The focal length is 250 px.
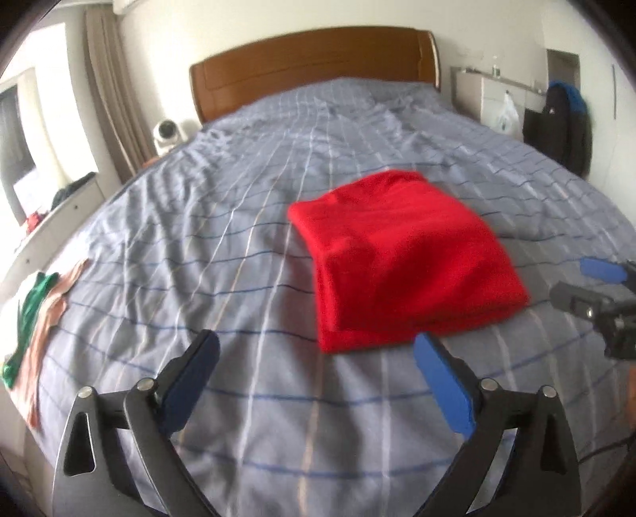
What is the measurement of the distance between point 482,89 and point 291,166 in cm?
149.4

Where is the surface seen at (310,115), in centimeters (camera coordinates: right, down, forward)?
(-1.9, -66.2, 96.3)

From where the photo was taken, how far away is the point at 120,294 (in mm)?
246

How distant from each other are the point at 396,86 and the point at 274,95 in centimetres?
73.9

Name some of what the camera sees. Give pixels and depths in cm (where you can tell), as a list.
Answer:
- red garment (405, 258): 16.6 cm
- cabinet (493, 99): 97.7 cm
- white dresser (47, 222)
- blue-grey checked bed cover (222, 246): 28.6 cm
- wooden headboard (314, 63): 121.2 cm

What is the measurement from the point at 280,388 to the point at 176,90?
88.68 inches

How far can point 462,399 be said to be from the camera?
2.38 inches

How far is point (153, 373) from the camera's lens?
6.44 inches

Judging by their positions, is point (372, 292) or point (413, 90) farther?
point (413, 90)

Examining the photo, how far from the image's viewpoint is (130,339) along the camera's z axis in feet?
0.63

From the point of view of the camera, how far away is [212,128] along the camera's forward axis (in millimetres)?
1230

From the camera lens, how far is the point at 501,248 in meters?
0.17

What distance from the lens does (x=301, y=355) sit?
0.551 ft

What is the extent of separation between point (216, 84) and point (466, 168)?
5.767 feet

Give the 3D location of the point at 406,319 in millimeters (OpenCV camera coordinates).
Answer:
(61, 38, 152)

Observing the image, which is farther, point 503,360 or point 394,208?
point 394,208

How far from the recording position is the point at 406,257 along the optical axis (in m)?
0.17
